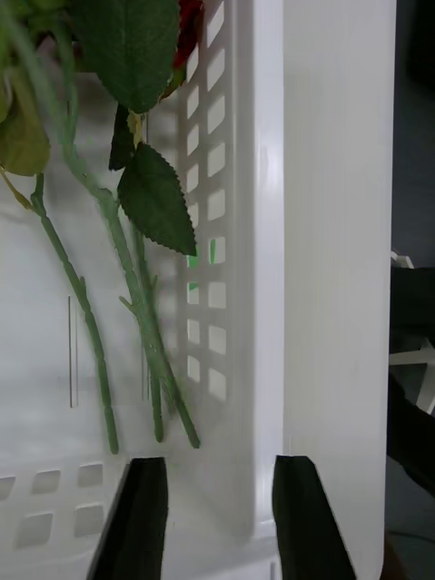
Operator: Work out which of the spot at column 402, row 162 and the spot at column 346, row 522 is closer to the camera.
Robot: spot at column 346, row 522
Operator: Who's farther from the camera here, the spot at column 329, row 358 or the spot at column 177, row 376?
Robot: spot at column 329, row 358
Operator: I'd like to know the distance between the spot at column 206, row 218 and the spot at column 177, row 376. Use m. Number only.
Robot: 0.112
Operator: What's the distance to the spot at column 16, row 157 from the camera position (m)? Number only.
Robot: 0.184
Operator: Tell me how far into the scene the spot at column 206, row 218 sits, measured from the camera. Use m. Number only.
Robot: 0.217
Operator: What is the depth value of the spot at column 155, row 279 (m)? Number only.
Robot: 0.245
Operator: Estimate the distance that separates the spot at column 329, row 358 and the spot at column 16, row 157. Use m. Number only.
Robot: 0.273
